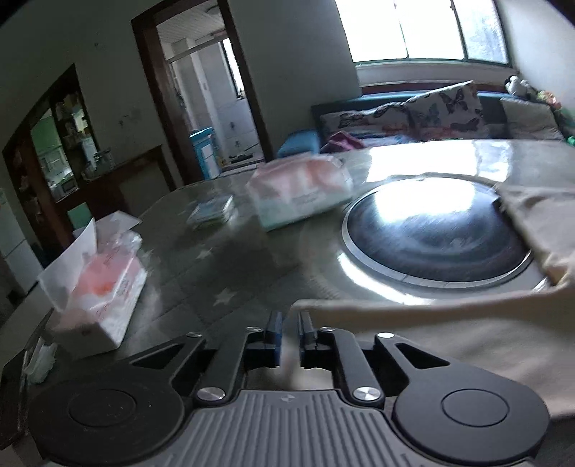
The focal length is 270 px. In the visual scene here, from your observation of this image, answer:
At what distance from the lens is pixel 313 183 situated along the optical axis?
30.6cm

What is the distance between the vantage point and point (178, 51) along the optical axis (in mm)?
2923

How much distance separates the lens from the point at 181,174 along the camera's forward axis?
2.178m

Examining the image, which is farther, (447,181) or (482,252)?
(447,181)

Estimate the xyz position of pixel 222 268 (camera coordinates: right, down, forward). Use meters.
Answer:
(-0.072, 0.017, 0.284)

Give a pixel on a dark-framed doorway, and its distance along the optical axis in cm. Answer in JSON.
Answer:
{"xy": [204, 93], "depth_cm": 344.1}

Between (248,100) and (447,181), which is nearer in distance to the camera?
(447,181)

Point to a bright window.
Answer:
[424,28]

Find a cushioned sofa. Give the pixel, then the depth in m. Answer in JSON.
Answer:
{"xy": [413, 115], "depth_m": 1.499}

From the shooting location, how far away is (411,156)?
45.0cm

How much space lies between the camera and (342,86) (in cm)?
165.5

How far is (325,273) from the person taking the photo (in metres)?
0.238

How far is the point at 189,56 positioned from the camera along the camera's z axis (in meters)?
3.018

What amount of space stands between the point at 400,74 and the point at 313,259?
8.556 ft

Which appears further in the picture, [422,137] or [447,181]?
[422,137]

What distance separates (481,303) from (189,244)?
347 mm

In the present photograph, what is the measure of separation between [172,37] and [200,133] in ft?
6.180

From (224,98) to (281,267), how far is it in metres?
4.335

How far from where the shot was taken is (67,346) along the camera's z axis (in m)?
0.196

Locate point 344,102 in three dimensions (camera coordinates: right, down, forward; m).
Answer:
(0.392, -1.059, 1.630)
